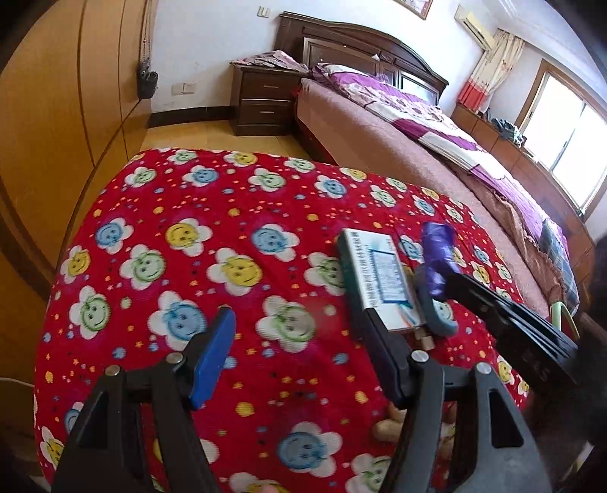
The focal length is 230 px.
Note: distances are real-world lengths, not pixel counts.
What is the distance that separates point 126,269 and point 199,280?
0.063 meters

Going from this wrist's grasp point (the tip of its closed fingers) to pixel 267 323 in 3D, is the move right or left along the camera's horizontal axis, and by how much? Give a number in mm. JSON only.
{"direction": "left", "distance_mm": 22}

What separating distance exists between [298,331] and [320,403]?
0.051 m

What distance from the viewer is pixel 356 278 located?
0.545 feet

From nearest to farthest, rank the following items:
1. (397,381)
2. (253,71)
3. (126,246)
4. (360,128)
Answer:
(397,381) → (126,246) → (360,128) → (253,71)

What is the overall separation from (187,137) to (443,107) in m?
3.031

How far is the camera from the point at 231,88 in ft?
4.600

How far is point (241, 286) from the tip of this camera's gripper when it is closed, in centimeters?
5.3

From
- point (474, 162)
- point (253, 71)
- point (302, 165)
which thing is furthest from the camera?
point (253, 71)

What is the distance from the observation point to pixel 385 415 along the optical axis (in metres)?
0.119

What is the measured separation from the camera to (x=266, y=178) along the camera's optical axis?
0.814 ft

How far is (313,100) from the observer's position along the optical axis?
1209 millimetres

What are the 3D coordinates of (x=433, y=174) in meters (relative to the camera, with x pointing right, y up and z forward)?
(0.483, 0.279, 0.720)

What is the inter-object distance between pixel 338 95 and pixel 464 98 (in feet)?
8.167

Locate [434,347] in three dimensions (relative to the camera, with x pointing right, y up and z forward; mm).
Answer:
(112, -81, 160)

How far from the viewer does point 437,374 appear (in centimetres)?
6.1

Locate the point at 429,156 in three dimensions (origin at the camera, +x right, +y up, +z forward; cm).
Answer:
(54.5, 40.2, 82.2)

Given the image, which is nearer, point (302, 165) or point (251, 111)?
point (302, 165)

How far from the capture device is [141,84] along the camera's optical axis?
2.656 ft

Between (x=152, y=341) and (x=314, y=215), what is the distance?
17.7 cm

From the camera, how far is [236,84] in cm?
123.6

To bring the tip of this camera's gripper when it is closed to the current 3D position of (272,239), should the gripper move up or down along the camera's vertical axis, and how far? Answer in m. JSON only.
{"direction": "up", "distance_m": 0.045}

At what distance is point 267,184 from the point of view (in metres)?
0.242

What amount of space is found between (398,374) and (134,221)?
22.2 centimetres

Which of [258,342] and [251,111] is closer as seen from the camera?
[258,342]

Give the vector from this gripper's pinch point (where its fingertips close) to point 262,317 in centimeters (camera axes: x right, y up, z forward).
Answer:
(-2.5, -1.0, 1.9)

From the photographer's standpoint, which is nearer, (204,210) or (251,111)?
(204,210)
